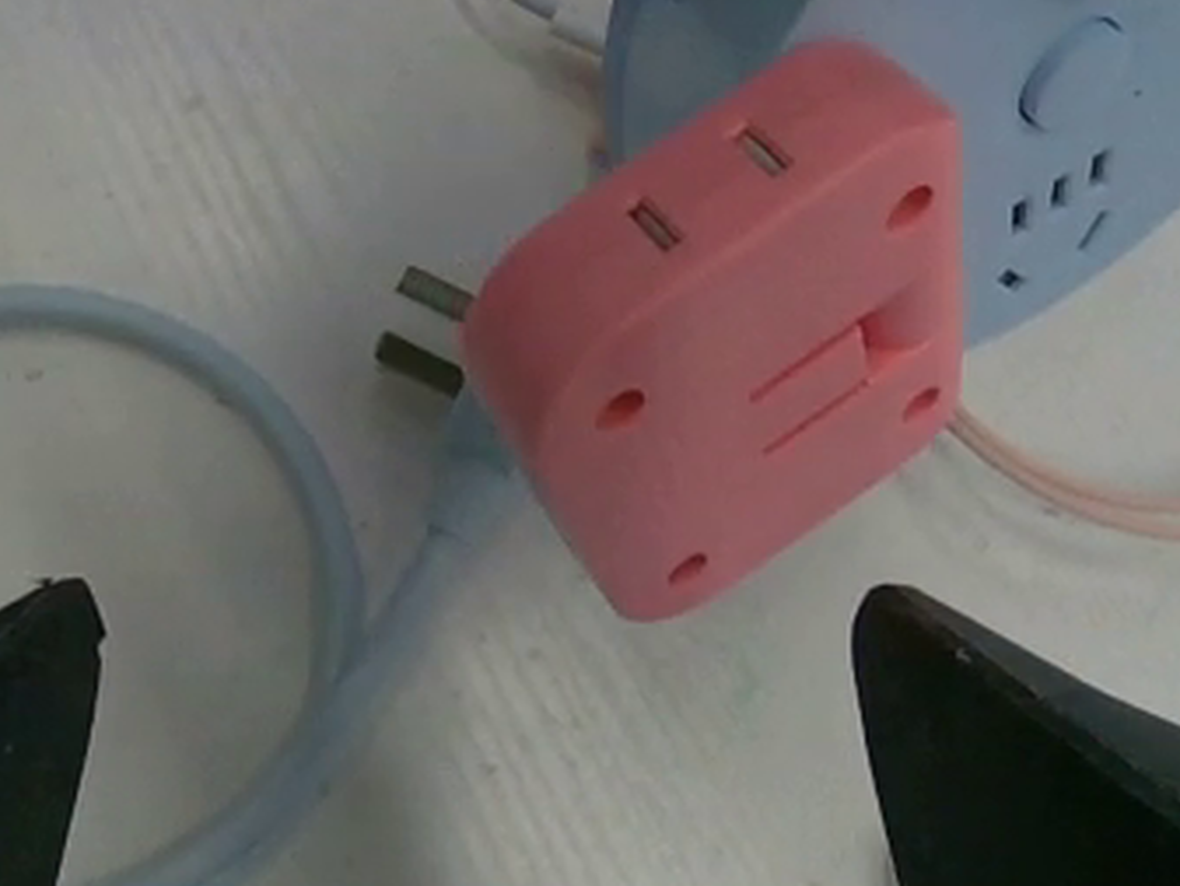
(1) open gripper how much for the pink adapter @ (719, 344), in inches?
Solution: 2.1 inches
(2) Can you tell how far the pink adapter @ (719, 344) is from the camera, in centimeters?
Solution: 14.0 centimeters
